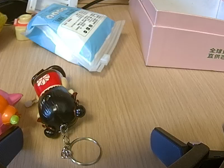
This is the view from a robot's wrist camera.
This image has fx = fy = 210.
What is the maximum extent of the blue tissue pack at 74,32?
Approximately 9.9 cm.
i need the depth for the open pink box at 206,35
I'd say 20.0 cm.
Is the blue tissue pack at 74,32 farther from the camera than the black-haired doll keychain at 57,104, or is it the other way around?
The farther one is the blue tissue pack.
